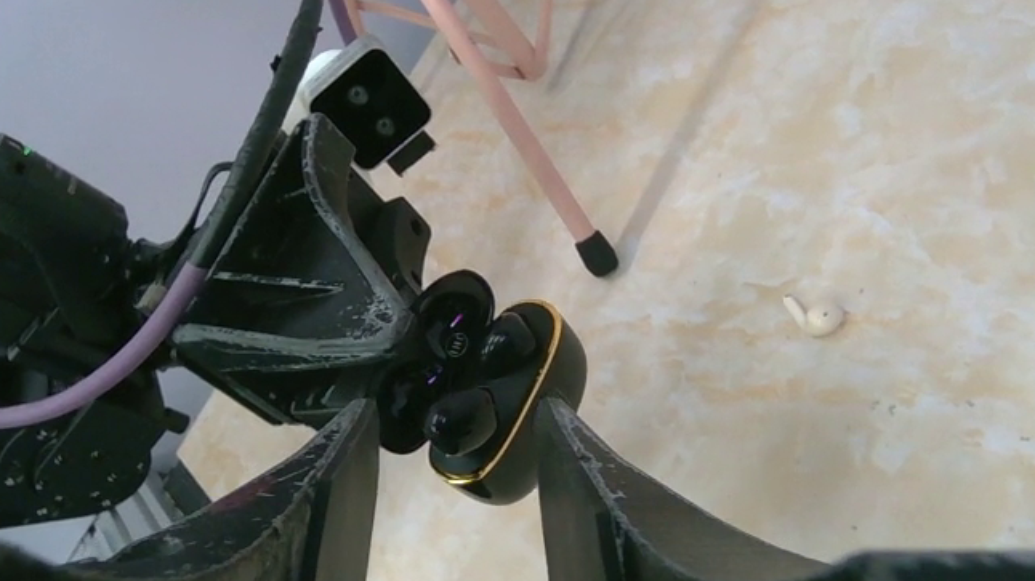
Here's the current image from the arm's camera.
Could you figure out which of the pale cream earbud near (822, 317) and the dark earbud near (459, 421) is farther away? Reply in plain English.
Of the two, the pale cream earbud near (822, 317) and the dark earbud near (459, 421), the farther is the pale cream earbud.

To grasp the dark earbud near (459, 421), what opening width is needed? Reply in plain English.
The width across the dark earbud near (459, 421) works out to 17 mm.

